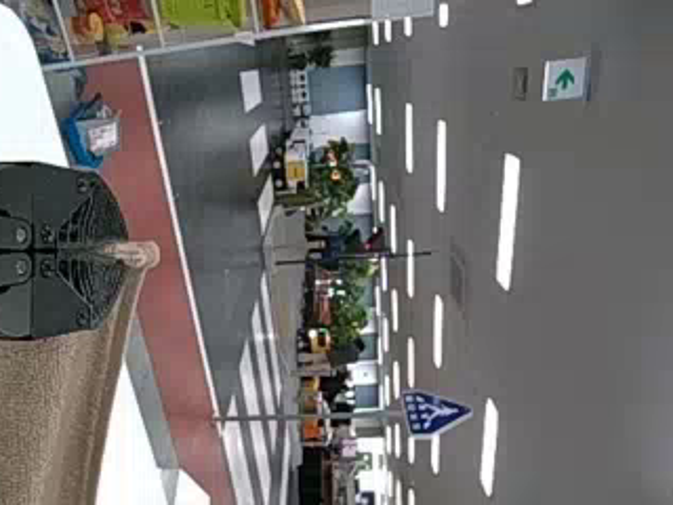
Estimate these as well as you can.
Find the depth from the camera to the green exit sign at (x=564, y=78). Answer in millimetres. 2690 millimetres
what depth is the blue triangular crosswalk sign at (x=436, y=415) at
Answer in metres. 3.407 metres
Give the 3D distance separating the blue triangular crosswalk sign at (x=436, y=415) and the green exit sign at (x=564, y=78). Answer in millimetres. 2432 millimetres
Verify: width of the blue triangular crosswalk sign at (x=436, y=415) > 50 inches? No
